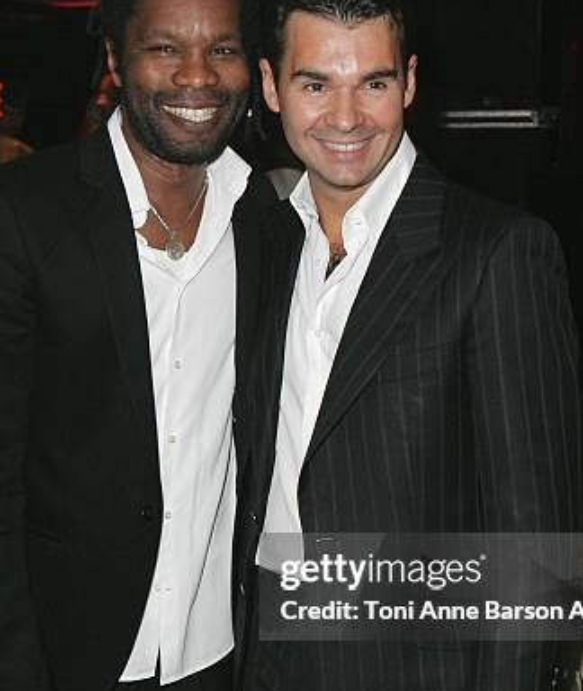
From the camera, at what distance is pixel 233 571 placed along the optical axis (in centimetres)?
195

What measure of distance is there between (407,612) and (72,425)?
1.67 feet

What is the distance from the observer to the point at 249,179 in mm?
2039

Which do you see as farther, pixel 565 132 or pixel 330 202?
pixel 565 132

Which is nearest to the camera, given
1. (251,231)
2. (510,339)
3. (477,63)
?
(510,339)

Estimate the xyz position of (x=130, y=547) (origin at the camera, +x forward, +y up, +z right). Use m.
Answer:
(1.84, -0.28, -0.22)

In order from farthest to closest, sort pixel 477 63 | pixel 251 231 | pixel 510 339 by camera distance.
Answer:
pixel 477 63, pixel 251 231, pixel 510 339

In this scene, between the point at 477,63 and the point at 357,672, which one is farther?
the point at 477,63

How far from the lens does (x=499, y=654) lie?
66.0 inches

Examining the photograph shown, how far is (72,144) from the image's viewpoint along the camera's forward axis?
1902 millimetres

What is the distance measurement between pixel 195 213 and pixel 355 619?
23.9 inches

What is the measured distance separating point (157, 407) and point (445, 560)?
0.43 meters

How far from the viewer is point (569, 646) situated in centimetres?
242

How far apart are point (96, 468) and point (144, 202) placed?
370 millimetres

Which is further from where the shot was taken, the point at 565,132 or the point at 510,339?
the point at 565,132

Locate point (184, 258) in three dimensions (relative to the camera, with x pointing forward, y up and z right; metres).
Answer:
(1.87, 0.12, -0.15)

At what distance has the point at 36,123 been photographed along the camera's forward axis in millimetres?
13742

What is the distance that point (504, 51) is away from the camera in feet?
22.1

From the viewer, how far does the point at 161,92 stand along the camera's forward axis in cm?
185

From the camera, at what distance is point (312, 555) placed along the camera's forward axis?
5.86 ft

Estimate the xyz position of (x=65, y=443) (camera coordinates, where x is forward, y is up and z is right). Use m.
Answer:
(1.82, -0.13, -0.30)

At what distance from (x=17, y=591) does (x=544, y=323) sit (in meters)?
0.77

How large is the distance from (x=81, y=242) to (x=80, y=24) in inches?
485
